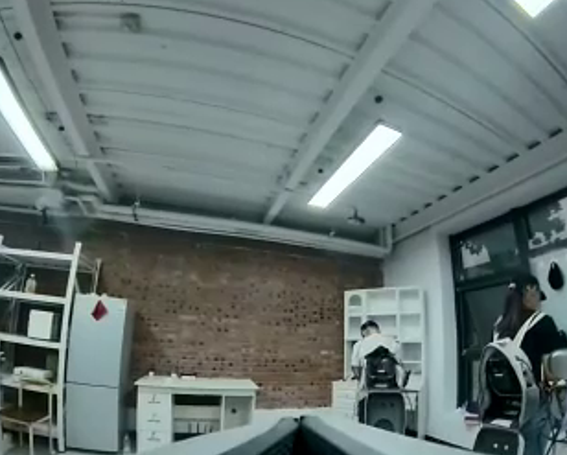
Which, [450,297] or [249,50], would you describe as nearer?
[249,50]

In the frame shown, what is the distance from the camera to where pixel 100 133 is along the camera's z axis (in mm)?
2393

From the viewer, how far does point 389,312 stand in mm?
3242

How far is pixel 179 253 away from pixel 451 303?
135.32 inches

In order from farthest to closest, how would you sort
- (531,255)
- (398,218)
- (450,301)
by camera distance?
(398,218) > (450,301) > (531,255)

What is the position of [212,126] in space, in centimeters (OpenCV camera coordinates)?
(-60.3, -87.5, 236.7)

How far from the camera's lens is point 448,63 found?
160.1 cm

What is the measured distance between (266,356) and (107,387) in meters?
1.85

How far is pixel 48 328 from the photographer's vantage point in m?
2.12

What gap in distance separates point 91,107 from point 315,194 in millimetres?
2109

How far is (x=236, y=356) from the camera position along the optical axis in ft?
10.28

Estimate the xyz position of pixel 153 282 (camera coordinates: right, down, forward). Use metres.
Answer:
(-1.573, 0.625, 3.169)

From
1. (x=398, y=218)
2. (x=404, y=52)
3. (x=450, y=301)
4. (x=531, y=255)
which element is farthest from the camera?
(x=398, y=218)

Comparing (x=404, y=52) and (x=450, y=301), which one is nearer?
(x=404, y=52)

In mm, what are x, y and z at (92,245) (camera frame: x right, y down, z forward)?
(-2344, 151, 3109)

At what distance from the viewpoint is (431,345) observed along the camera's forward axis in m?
2.86

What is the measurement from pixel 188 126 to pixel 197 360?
2513mm

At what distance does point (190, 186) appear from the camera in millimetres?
3284

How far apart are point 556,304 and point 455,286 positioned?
1255mm

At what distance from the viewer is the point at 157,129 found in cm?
240.6

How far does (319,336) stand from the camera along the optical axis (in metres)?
3.54

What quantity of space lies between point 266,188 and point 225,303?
1.47 meters
